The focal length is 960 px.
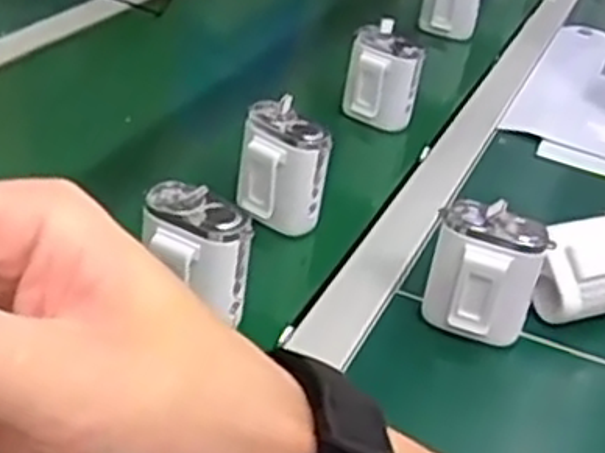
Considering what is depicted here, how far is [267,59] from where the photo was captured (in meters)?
1.405

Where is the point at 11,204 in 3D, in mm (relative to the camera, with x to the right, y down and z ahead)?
(-64, -5, 211)

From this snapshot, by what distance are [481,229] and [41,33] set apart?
1.896 feet

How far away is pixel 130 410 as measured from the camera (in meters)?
0.197

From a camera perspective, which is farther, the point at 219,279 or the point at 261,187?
the point at 261,187

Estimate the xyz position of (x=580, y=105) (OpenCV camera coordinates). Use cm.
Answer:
(29.9, -13.1, 103.4)

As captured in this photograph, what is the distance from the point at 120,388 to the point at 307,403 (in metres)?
0.057

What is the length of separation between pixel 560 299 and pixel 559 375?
0.052 metres

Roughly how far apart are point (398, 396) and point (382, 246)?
0.131 m

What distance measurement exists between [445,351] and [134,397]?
0.464 m

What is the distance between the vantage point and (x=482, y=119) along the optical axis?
3.166 ft

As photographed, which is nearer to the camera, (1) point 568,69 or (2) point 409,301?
(2) point 409,301

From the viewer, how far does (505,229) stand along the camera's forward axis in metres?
0.606

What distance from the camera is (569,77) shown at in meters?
1.105

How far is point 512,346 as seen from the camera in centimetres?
63.9

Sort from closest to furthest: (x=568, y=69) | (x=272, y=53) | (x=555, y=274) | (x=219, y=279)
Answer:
1. (x=219, y=279)
2. (x=555, y=274)
3. (x=568, y=69)
4. (x=272, y=53)

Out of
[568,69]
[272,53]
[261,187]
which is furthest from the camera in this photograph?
[272,53]

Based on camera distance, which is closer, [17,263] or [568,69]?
[17,263]

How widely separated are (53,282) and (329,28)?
125.5 cm

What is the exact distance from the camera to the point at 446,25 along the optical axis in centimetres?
117.2

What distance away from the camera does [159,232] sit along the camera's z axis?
1.879ft

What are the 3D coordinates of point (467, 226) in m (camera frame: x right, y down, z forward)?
(0.104, 0.000, 0.606)

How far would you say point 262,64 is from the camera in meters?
1.406
